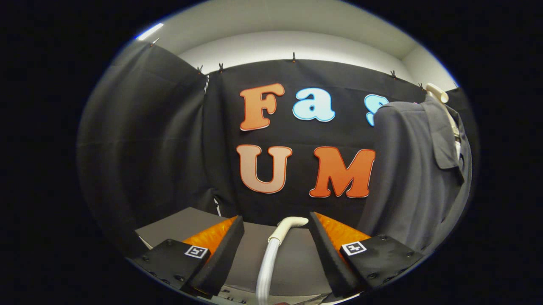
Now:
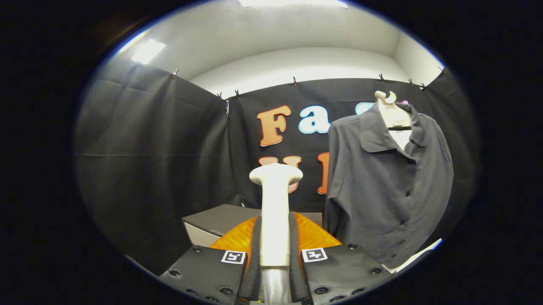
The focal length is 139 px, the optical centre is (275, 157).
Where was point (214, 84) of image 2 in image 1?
[200, 59]
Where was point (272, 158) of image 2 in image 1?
[254, 146]
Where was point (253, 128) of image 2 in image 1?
[234, 108]
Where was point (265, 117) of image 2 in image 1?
[251, 95]
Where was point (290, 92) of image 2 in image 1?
[287, 69]
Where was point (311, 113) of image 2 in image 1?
[310, 96]
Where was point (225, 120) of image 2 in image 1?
[200, 97]
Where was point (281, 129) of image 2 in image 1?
[270, 111]
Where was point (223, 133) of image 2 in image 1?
[197, 112]
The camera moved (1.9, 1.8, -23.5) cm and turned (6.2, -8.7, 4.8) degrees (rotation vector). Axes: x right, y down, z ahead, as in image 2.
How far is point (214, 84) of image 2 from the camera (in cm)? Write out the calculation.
Same point in image 1: (200, 59)
Lens distortion: too large to triangulate
Estimated depth ≈ 157.3 cm
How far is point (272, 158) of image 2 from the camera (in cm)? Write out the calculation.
Same point in image 1: (254, 146)
Lens distortion: small
Corrected for the turn = (254, 146) rotated by (-6.2, 8.7, -4.8) degrees = (275, 162)
Shift in y = 162 - 158 = 4 px, too small to triangulate
Estimated depth ≈ 110.3 cm
